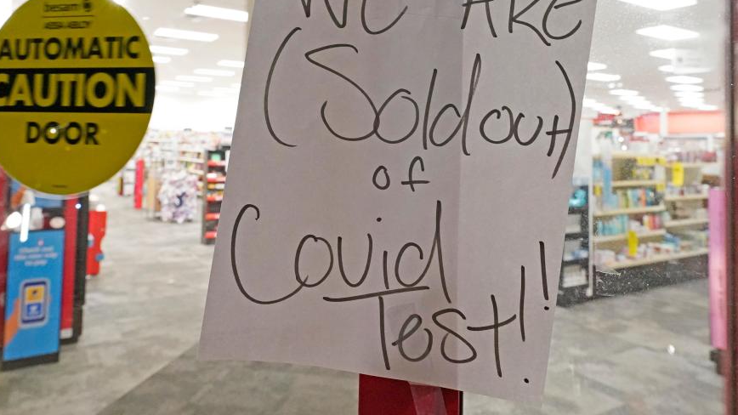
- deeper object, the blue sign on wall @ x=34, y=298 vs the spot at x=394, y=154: the blue sign on wall @ x=34, y=298
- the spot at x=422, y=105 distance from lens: 125cm
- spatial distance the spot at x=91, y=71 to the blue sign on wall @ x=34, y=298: 354cm
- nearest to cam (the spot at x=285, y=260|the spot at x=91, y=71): the spot at x=285, y=260
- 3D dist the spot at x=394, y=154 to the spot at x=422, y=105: 13cm
